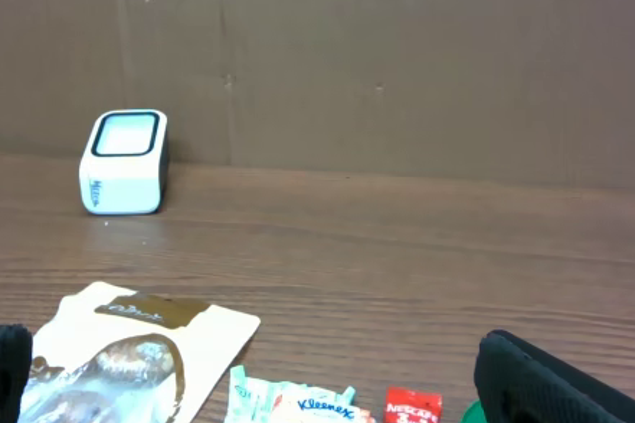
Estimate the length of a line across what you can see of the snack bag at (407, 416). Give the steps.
Actual size ≈ 3.1 cm
Endpoints: (384, 413), (438, 420)
Size in the image = √((438 - 384)² + (420 - 413)²) = 54 px
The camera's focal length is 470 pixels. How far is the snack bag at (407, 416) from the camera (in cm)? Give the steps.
Distance = focal length · actual size / size in the image = 470 · 3.1 / 54 = 27.0 cm
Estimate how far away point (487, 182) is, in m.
0.585
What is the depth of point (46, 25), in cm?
63.3
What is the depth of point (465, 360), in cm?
32.4
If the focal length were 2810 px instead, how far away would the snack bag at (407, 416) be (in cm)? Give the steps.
Distance = focal length · actual size / size in the image = 2810 · 3.1 / 54 = 161.3 cm
